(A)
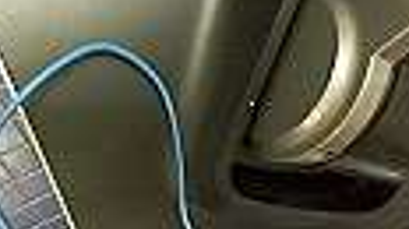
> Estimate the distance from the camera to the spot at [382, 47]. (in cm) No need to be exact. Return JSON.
{"result_cm": 17}
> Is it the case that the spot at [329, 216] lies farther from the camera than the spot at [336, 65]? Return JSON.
{"result": true}
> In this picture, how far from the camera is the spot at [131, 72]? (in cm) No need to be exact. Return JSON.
{"result_cm": 20}
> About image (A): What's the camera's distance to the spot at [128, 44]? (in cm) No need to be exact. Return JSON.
{"result_cm": 20}
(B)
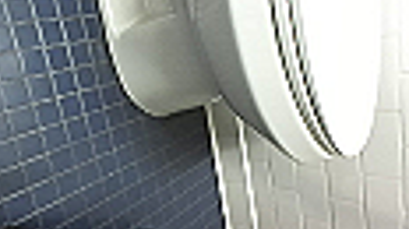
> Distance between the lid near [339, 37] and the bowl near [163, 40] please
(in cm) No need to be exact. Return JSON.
{"result_cm": 32}
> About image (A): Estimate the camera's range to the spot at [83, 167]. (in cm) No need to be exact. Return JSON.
{"result_cm": 20}
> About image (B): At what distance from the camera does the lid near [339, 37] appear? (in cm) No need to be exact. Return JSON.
{"result_cm": 50}
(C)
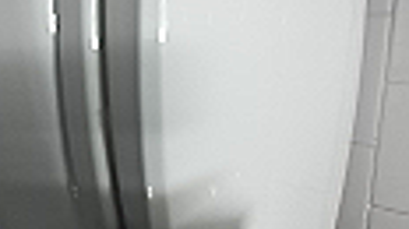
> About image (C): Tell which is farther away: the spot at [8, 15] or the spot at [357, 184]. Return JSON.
{"result": "spot at [357, 184]"}
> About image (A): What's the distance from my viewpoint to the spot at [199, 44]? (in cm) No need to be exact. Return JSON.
{"result_cm": 22}
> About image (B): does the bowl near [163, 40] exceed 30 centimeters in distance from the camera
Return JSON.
{"result": true}
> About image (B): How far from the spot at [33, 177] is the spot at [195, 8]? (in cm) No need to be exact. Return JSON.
{"result_cm": 44}
